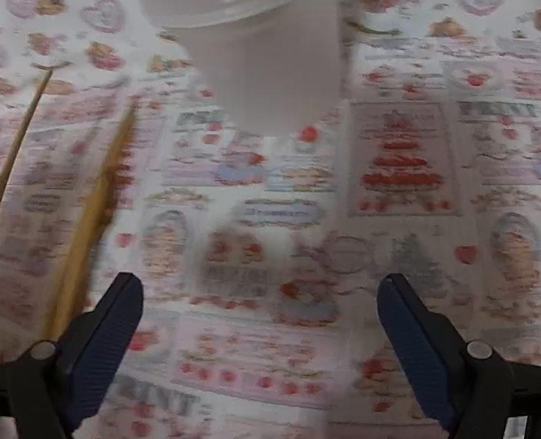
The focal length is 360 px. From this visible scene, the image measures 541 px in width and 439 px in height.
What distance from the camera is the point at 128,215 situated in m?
0.195

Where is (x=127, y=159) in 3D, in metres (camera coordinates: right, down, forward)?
(-0.094, -0.038, 0.217)

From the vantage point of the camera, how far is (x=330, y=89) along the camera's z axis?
18.2 centimetres

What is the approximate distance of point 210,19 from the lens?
11.6cm

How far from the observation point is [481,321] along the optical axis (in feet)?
0.415

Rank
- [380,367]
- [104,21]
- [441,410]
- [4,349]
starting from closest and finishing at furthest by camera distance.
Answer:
1. [441,410]
2. [380,367]
3. [4,349]
4. [104,21]

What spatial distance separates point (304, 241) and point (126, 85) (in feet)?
0.661

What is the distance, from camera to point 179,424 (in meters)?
0.136

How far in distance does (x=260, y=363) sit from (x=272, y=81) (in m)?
0.126

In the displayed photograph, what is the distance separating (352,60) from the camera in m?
0.211

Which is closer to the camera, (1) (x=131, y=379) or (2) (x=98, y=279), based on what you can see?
(1) (x=131, y=379)

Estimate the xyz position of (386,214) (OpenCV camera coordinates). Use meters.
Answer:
(0.054, -0.001, 0.160)

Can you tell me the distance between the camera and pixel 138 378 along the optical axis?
15.0cm

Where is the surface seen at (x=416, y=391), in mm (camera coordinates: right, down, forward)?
(38, 46, 81)

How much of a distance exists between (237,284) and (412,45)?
18.9 centimetres

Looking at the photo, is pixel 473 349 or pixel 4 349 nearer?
pixel 473 349

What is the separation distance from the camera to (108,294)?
0.315 ft

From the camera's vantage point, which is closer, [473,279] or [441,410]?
[441,410]

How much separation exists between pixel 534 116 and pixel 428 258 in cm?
11.4

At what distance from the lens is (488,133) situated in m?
0.164

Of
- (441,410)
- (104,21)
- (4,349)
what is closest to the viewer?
(441,410)

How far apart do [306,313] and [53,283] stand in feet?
0.493

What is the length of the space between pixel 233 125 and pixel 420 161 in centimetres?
10.9
